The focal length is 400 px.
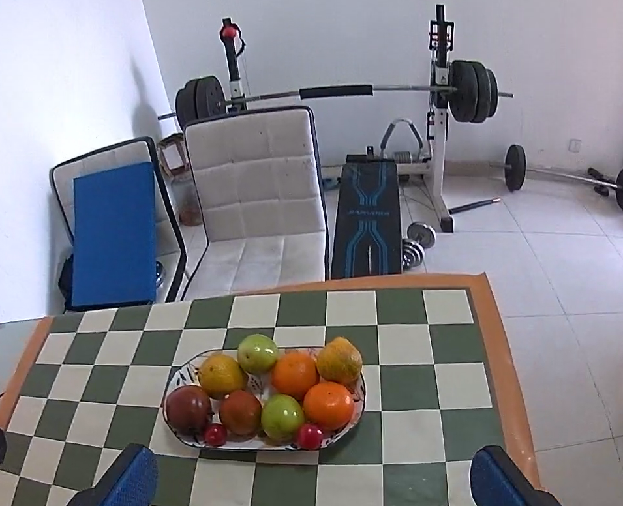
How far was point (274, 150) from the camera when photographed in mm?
1200

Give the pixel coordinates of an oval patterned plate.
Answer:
(184, 375)

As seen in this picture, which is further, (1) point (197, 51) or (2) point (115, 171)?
(1) point (197, 51)

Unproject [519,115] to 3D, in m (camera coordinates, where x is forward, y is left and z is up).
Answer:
(2.164, -1.260, 0.915)

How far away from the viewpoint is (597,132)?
213.1cm

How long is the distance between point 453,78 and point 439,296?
1522mm

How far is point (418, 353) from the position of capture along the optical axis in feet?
1.845

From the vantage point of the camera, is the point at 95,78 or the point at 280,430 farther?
the point at 95,78

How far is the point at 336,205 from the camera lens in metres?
2.224

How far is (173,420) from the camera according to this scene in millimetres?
452

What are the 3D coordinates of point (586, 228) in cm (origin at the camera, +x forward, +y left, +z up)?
(195.9, -159.3, 22.6)

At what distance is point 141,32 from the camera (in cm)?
183.8

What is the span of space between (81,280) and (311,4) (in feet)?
5.748

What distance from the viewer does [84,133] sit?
1.400m

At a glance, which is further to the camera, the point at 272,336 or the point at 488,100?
the point at 488,100

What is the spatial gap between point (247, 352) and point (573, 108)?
2.591 metres

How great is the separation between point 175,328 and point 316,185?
2.353ft

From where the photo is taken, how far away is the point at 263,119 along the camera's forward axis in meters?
1.155
